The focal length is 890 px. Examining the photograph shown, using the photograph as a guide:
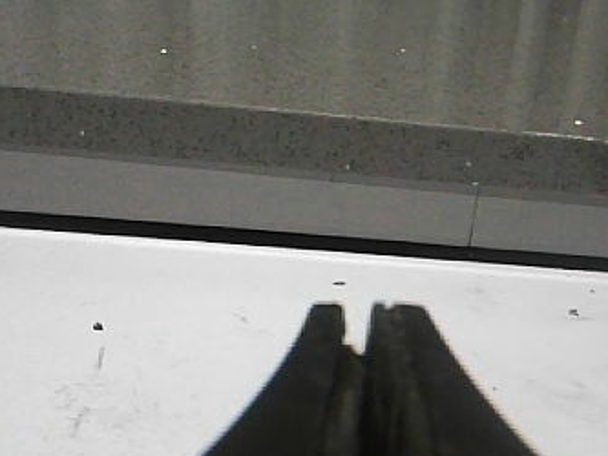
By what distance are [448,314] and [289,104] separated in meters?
0.166

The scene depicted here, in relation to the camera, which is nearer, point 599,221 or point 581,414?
point 581,414

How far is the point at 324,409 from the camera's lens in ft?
0.300

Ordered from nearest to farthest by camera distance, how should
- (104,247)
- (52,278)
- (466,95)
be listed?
1. (52,278)
2. (104,247)
3. (466,95)

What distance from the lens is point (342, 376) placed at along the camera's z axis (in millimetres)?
104

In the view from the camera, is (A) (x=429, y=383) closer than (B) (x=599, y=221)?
Yes

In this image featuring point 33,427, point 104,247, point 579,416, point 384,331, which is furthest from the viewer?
point 104,247

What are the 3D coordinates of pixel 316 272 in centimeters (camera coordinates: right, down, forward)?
(0.8, 2.8, 57.1)

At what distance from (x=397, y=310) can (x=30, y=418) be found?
341 mm

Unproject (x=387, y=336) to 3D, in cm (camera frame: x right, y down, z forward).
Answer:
(1.0, 1.3, 11.2)

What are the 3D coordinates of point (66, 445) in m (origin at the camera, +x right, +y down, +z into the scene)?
(-0.102, 0.094, 0.408)

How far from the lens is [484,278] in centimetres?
58.1

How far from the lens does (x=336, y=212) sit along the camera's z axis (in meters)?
0.598

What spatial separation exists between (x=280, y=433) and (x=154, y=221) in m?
0.529

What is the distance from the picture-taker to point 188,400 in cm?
44.4

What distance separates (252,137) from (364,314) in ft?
0.440

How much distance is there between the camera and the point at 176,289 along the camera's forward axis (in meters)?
0.540

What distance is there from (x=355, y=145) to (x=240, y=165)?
7.5 centimetres

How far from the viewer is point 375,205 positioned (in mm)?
594

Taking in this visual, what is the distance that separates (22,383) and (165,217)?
0.182 m

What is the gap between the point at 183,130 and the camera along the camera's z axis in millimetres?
569

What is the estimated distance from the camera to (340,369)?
10.4 cm

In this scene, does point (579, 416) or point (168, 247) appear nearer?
point (579, 416)
